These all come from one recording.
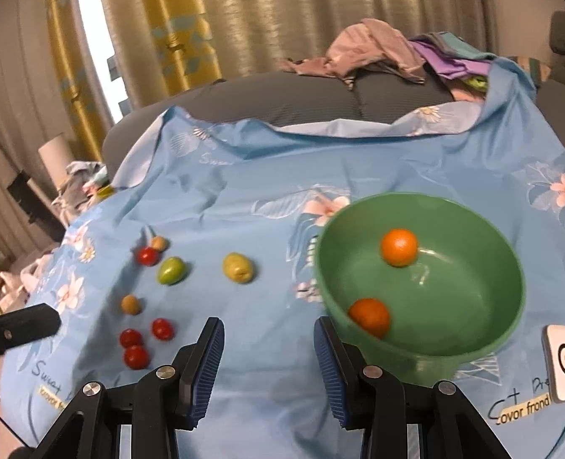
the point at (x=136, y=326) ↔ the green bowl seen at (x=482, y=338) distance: 15.3 inches
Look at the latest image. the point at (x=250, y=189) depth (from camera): 18.8 inches
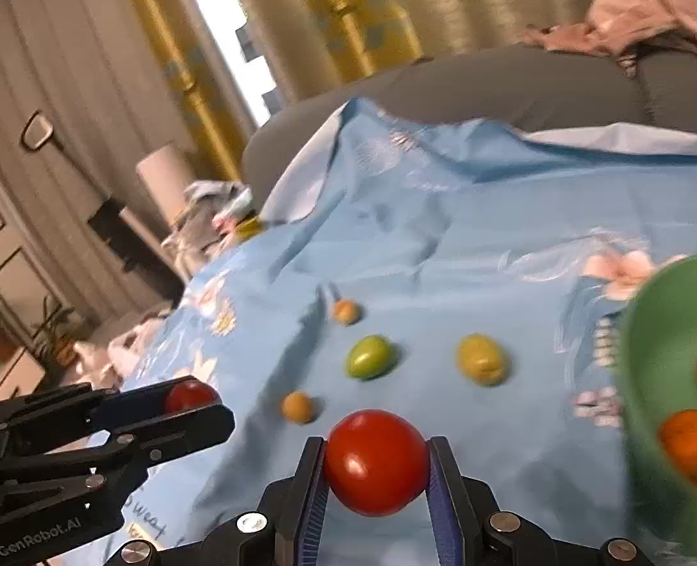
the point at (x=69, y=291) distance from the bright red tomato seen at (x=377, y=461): 101.9 inches
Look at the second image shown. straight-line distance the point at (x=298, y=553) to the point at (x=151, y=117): 60.2 inches
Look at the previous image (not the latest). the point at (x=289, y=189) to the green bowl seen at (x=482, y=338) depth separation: 11.4 inches
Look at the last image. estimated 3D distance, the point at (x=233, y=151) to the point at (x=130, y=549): 52.4 inches
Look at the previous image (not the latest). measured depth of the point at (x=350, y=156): 21.0 inches
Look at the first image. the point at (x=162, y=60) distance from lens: 33.3 inches
